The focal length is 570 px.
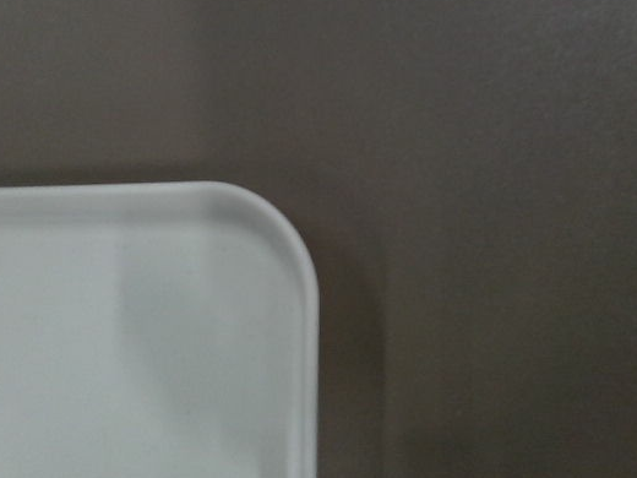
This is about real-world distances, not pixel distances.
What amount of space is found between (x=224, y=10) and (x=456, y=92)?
7.9 centimetres

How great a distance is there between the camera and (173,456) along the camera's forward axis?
179 mm

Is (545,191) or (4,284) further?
(4,284)

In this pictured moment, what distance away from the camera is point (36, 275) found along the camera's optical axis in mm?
193

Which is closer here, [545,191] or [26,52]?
[545,191]

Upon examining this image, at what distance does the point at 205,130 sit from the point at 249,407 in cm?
8.8

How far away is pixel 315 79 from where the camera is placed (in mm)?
172

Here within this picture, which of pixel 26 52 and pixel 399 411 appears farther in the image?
pixel 26 52

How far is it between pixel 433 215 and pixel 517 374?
50mm

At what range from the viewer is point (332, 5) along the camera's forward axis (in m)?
0.171

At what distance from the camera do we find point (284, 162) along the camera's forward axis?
6.85 inches

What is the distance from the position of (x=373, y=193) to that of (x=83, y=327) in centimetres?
10.6

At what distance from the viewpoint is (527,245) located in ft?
0.513

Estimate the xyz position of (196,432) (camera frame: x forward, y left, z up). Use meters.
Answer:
(0.177, 0.038, -0.060)

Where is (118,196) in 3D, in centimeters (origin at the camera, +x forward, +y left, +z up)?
(17.8, 6.3, 1.3)

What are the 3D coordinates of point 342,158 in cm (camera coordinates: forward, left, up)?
(16.9, -0.7, 2.4)

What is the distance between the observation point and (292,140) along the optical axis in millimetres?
173

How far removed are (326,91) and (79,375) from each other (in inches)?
4.85

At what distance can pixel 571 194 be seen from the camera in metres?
0.154

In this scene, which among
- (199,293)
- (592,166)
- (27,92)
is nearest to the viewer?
(592,166)

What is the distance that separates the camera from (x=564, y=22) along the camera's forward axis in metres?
0.154

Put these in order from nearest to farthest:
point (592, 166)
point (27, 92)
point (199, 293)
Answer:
1. point (592, 166)
2. point (199, 293)
3. point (27, 92)

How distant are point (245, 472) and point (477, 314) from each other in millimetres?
84
